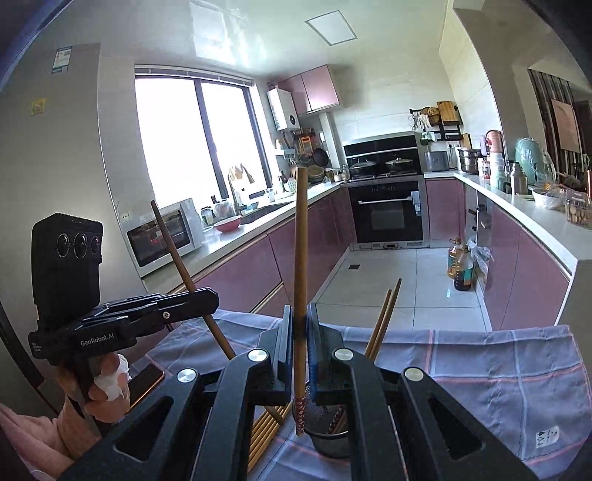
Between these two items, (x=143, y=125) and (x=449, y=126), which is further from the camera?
(x=449, y=126)

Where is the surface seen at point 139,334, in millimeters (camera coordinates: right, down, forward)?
(-96, 48, 108)

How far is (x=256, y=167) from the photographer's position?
7.435ft

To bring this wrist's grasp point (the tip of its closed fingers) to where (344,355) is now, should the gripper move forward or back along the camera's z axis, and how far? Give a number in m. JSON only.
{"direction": "back", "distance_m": 0.059}

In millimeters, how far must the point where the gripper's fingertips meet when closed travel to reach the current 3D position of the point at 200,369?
385

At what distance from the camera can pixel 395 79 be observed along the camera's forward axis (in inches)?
74.80

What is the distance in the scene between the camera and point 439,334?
0.32 m

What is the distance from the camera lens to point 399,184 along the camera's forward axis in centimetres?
201.6

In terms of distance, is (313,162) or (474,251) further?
(313,162)

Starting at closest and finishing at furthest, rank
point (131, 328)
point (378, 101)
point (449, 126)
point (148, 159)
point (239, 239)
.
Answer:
point (131, 328), point (239, 239), point (148, 159), point (449, 126), point (378, 101)

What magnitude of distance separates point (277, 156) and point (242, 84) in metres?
0.94

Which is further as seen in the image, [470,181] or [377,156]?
[377,156]

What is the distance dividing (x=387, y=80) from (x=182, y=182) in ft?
8.28

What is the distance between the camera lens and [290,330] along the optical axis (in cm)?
9.2

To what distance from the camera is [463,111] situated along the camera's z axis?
157.3 cm

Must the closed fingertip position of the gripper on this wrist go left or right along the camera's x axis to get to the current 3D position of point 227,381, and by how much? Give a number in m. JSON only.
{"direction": "left", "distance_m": 0.022}

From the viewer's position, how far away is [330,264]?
6.829ft

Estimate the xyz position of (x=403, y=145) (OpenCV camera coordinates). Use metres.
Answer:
(1.212, -1.256, 2.151)

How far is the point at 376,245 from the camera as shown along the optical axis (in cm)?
242.2

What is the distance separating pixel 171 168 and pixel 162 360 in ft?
4.62

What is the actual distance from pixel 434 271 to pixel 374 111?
1.97 m

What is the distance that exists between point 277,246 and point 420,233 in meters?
1.62

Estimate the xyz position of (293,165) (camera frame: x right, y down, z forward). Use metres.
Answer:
(-0.034, -1.045, 2.474)

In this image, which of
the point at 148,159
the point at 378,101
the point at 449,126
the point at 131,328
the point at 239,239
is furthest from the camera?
the point at 378,101

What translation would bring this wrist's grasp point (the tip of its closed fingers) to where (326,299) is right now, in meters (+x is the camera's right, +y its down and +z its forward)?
(0.243, 0.321, 1.693)

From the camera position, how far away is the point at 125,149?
93.2cm

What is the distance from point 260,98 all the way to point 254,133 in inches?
16.35
